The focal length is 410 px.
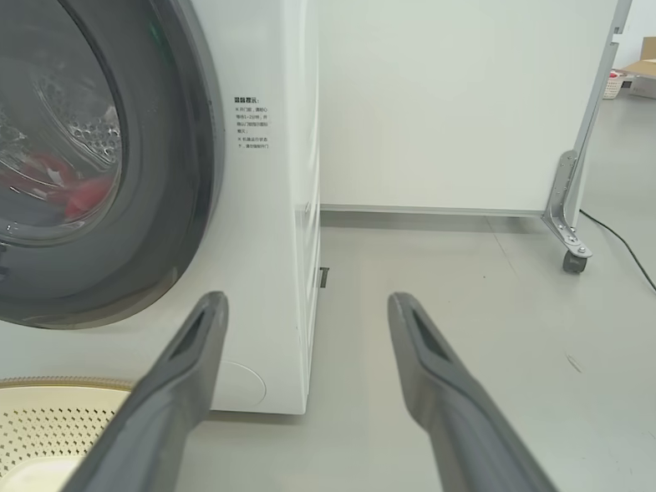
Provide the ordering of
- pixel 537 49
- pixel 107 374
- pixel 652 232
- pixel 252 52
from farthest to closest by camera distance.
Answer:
1. pixel 652 232
2. pixel 537 49
3. pixel 107 374
4. pixel 252 52

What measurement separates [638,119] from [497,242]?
1.572 metres

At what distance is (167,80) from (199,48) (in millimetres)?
35

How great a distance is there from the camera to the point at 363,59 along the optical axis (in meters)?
0.882

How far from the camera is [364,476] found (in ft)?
1.726

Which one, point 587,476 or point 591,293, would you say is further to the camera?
point 591,293

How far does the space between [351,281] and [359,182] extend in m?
0.269

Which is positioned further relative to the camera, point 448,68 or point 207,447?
point 448,68

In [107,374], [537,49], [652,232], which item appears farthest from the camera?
[652,232]

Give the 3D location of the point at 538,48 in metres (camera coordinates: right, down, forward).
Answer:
(0.415, -0.389, 0.858)

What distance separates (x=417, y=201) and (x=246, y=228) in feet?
2.373

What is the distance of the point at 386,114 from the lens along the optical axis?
944 mm

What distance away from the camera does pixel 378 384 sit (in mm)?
661

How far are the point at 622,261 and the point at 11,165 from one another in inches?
47.00

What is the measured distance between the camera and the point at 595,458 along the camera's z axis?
1.847 feet

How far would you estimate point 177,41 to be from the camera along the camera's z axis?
11.57 inches

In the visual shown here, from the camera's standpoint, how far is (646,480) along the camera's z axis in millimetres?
535

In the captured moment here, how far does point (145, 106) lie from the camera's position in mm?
321

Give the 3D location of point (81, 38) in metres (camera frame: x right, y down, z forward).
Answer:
(-0.224, -0.191, 0.360)

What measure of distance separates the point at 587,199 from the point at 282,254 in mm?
1188

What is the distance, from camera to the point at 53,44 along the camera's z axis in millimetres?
372

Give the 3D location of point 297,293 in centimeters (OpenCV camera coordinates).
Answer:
(-3.4, 5.4, 46.0)

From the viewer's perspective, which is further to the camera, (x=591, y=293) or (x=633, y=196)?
(x=633, y=196)
